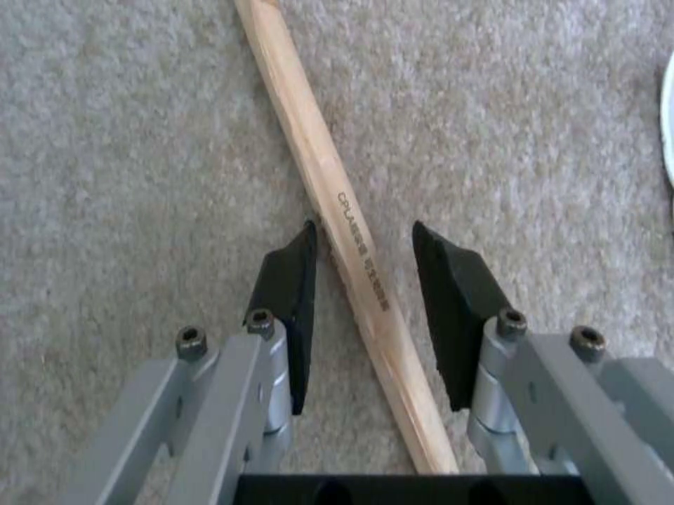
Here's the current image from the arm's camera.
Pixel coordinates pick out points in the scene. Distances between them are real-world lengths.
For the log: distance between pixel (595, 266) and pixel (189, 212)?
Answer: 17.0 cm
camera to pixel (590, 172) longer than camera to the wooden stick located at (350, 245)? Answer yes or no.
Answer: yes
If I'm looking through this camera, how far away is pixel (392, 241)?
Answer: 13.3 cm
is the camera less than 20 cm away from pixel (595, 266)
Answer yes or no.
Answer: yes
